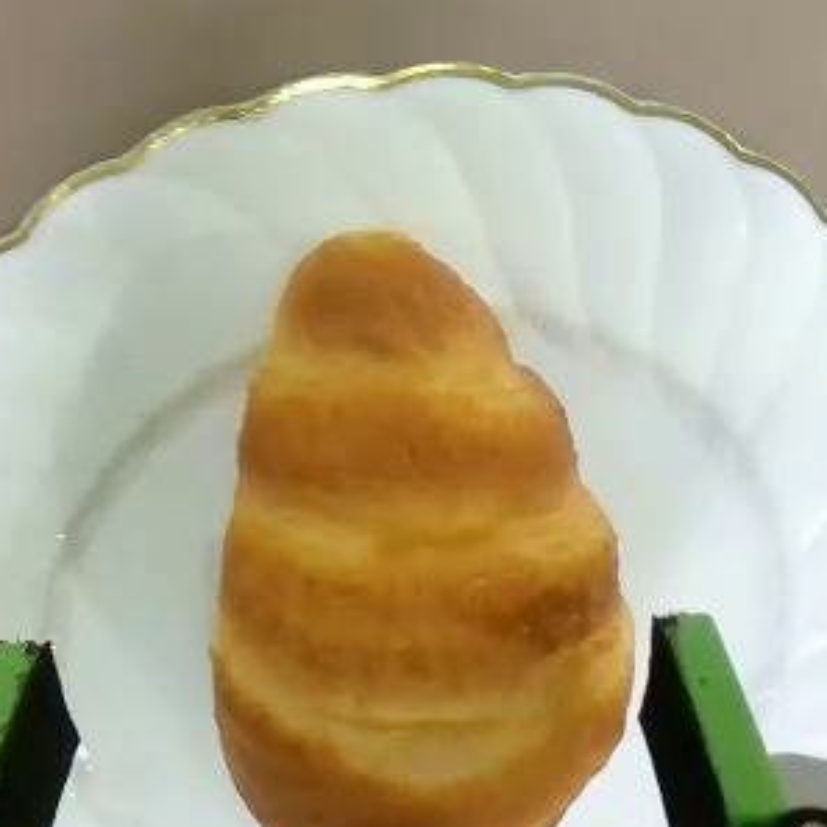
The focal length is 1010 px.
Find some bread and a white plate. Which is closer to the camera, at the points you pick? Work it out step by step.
Bread: at (424, 627), depth ≈ 13.3 cm
White plate: at (40, 471), depth ≈ 16.2 cm
Depths: 13.3 < 16.2
Closer to the camera: bread
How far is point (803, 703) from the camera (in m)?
0.19
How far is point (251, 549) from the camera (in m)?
0.14
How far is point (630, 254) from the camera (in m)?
0.15
